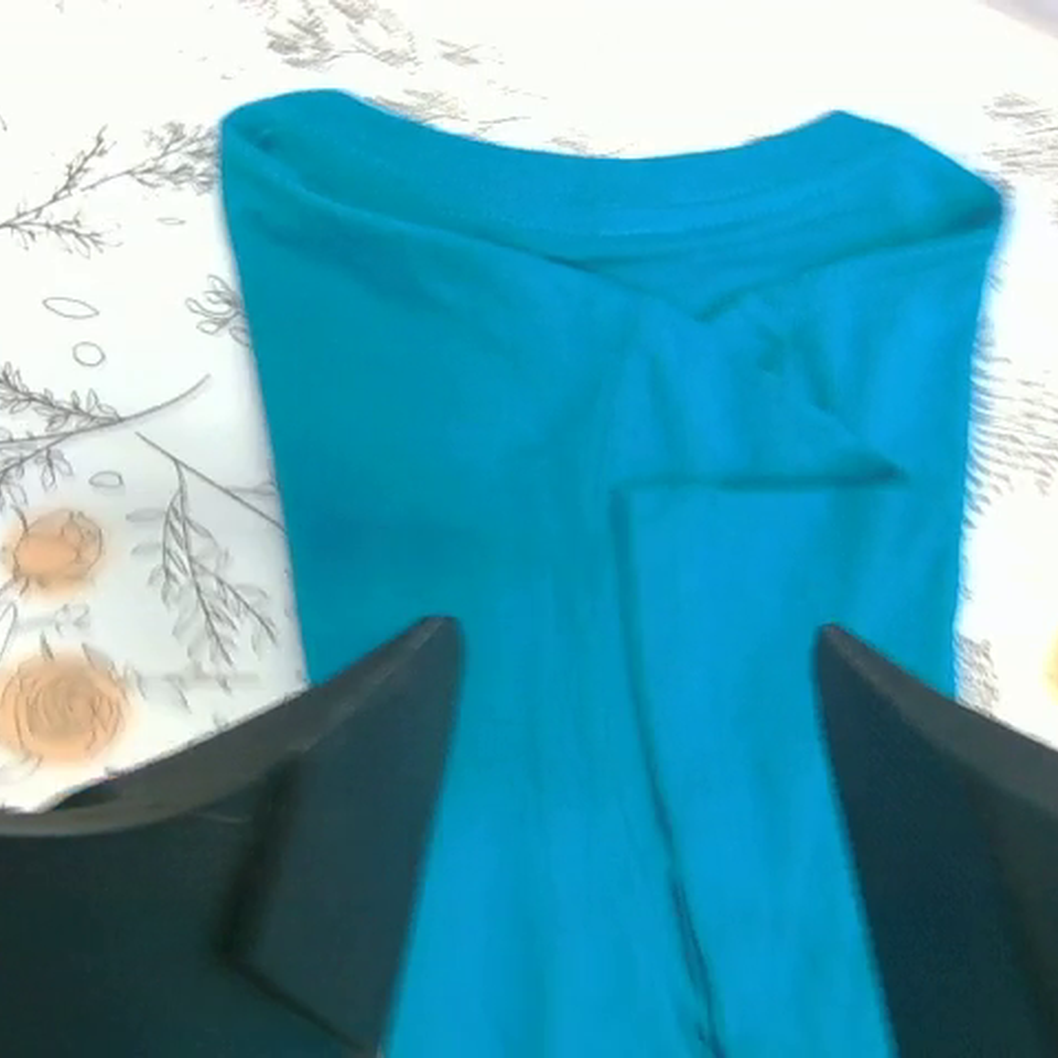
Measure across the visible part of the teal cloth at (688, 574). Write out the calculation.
Actual size ≈ 20.4 cm
Edges: (294, 574), (957, 574)
Size in pixels = 957 − 294 = 663 px
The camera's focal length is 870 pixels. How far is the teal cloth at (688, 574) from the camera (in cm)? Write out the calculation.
Distance = focal length × actual size ÷ size in pixels = 870 × 20.4 ÷ 663 = 26.8 cm
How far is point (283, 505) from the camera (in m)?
0.222
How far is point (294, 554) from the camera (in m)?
0.224
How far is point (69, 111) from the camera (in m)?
0.200
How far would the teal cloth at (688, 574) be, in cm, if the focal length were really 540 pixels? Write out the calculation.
Distance = focal length × actual size ÷ size in pixels = 540 × 20.4 ÷ 663 = 16.6 cm
